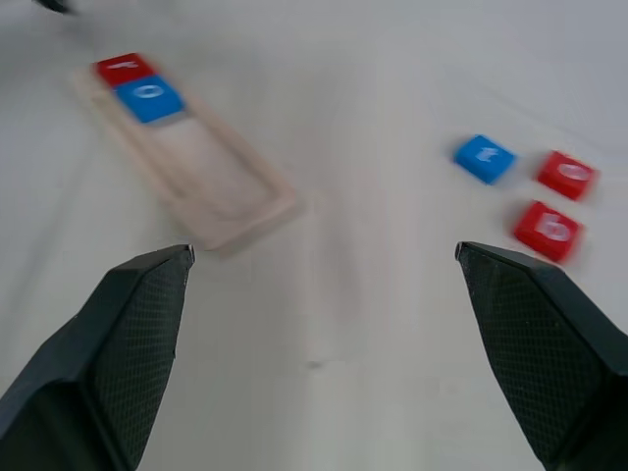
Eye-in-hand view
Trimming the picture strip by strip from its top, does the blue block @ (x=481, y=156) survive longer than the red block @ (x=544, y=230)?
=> no
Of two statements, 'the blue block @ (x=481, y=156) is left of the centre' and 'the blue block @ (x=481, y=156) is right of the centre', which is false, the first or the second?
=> the first
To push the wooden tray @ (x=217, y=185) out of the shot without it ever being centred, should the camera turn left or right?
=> right
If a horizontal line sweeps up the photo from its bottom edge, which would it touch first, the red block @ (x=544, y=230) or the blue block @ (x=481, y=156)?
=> the red block
